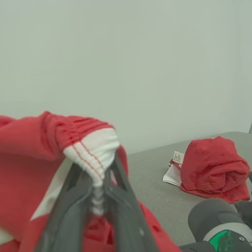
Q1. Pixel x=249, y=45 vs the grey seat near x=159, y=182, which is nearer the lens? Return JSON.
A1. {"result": "grey seat near x=159, y=182"}

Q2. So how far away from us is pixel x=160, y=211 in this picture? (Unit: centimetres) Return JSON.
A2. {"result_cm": 53.1}

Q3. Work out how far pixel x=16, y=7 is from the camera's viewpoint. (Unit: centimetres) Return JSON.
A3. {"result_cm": 49.3}

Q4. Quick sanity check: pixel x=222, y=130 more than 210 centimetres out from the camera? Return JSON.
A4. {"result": false}

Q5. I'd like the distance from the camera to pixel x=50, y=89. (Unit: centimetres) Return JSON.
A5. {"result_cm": 61.5}

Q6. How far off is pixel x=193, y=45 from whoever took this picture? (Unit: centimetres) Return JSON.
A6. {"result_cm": 97.7}

